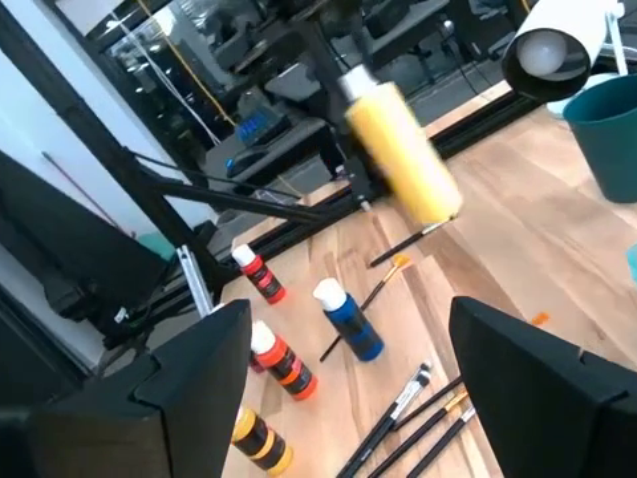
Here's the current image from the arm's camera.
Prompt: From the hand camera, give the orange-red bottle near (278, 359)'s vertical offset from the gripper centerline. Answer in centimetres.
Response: Down by 21.8 cm

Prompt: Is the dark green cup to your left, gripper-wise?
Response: No

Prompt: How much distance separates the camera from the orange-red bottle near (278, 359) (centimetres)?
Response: 44.5 cm

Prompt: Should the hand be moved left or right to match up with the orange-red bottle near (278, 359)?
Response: Left

